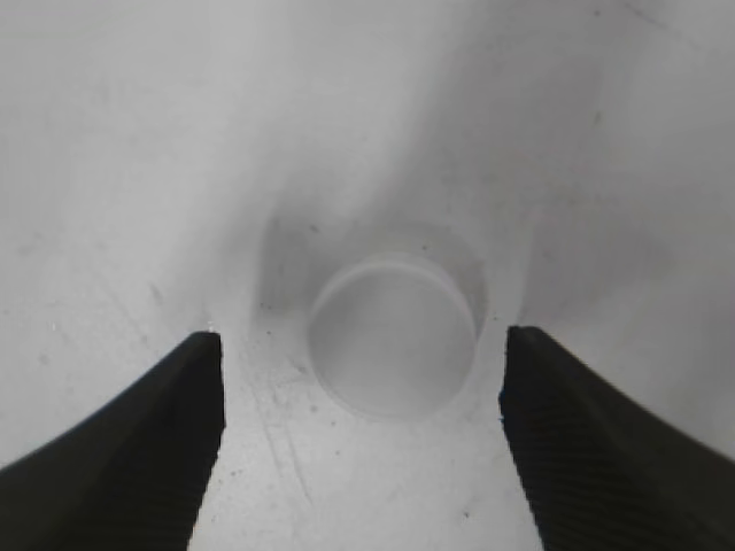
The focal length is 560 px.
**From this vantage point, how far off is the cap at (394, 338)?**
Approximately 13.6 cm.

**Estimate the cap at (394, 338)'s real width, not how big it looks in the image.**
Approximately 4.1 cm.

